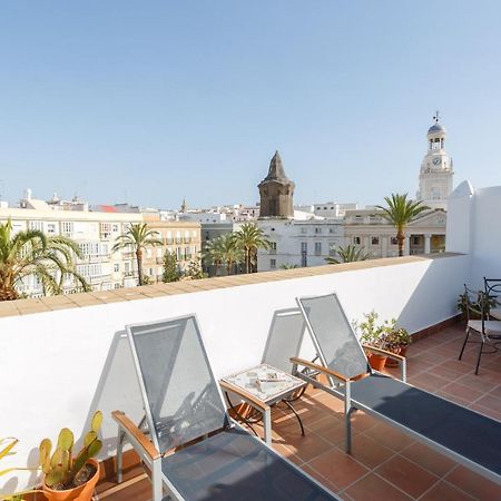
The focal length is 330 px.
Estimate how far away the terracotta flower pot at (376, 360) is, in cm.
438.7
